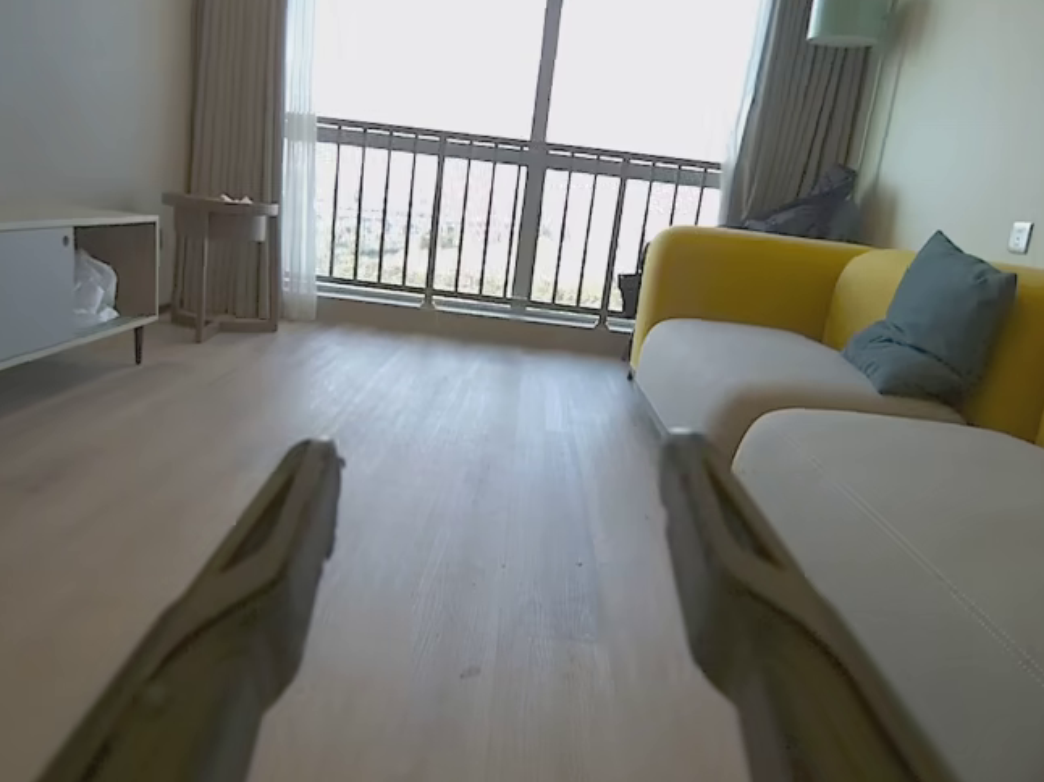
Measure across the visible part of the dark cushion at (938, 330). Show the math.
Physical span ≈ 32.9 cm
Opposite edges: (889, 394), (990, 265)
Span in pixels = √((990 − 889)² + (394 − 265)²) = 164 px
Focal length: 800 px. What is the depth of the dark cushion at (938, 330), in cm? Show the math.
Distance from the camera = focal length × physical span / span in pixels = 800 × 32.9 / 164 = 160.5 cm
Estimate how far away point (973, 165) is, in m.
2.289
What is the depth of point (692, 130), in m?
3.448
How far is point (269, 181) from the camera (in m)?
3.272
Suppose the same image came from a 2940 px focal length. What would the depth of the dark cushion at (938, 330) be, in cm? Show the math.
Distance from the camera = focal length × physical span / span in pixels = 2940 × 32.9 / 164 = 589.8 cm
